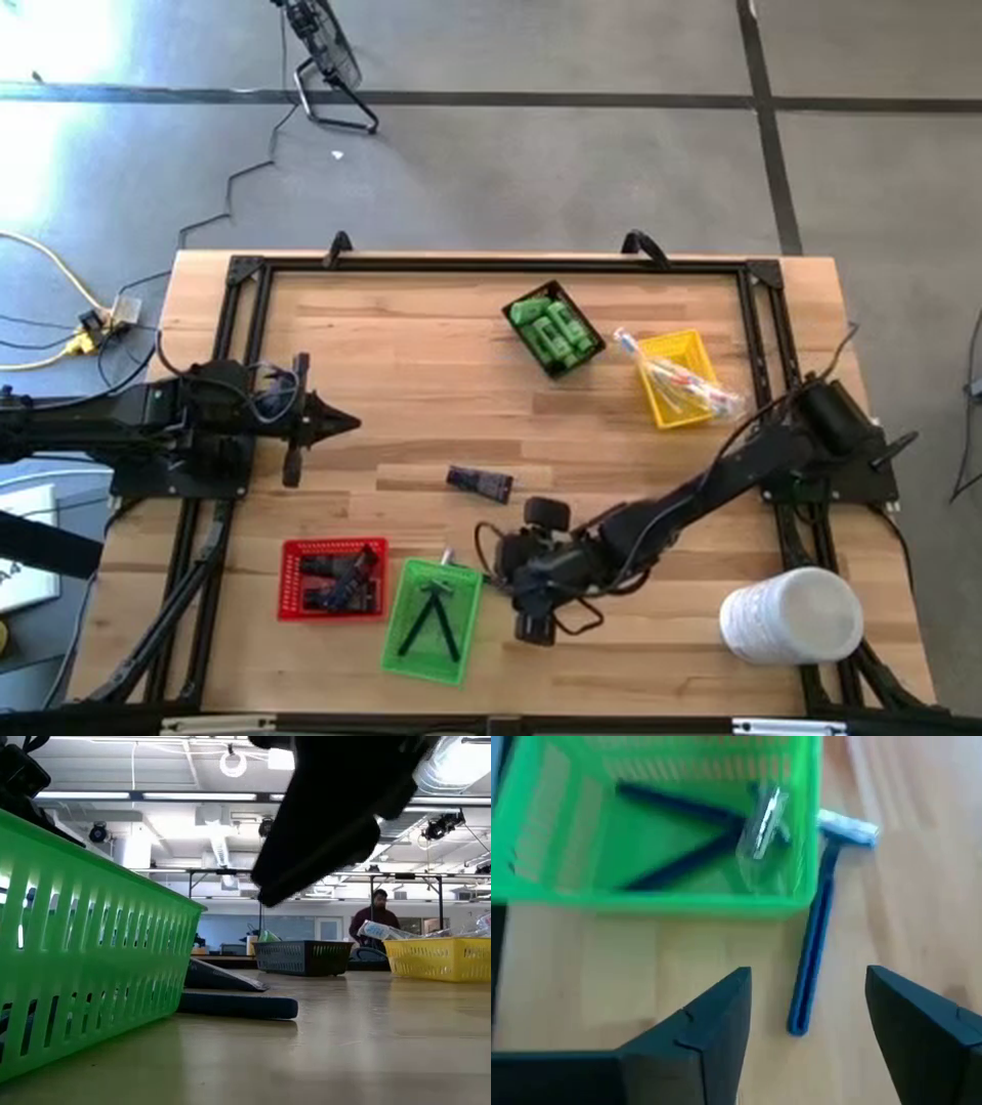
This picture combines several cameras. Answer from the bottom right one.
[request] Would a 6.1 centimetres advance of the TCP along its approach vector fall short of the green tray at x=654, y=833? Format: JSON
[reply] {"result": true}
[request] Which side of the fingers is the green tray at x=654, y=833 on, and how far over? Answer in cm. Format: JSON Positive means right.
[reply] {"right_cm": -9.3}
